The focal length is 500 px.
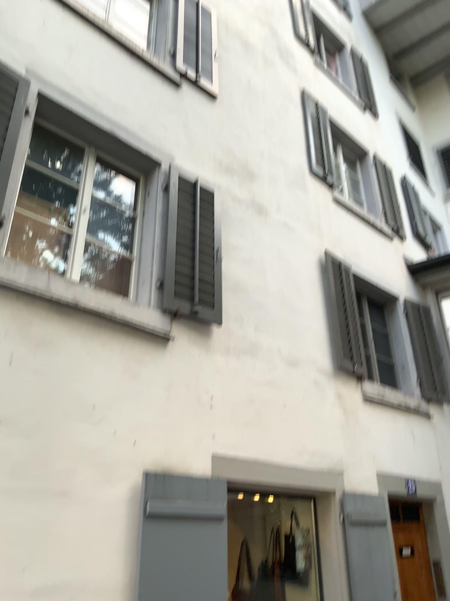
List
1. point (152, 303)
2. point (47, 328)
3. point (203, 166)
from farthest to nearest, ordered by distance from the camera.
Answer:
1. point (203, 166)
2. point (152, 303)
3. point (47, 328)

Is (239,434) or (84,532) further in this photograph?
(239,434)

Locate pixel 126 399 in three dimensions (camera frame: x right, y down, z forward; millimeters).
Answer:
(-643, 647, 3240)

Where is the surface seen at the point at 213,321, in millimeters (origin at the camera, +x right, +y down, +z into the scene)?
(-102, 182, 4023)

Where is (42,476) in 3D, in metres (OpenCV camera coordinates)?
(-0.99, 0.96, 2.71)

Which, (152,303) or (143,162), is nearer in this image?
(152,303)

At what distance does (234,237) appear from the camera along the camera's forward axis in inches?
183

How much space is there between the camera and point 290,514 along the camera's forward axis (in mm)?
4422

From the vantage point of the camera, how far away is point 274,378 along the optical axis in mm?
4355

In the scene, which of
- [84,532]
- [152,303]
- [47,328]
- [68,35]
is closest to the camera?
[84,532]

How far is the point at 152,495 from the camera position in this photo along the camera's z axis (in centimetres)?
305

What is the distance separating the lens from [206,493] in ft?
10.9

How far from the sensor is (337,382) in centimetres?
497

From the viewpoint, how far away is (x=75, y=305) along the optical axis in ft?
10.5

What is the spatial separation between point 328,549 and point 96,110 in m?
4.08

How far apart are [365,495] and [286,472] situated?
0.98 meters

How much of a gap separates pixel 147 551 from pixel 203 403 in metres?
1.10

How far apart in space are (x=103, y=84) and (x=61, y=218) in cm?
122

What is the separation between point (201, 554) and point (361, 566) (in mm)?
1746

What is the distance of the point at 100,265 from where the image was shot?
12.6 ft

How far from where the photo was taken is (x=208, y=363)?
3881 mm

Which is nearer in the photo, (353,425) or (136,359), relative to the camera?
(136,359)

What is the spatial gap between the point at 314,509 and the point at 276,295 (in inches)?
77.0
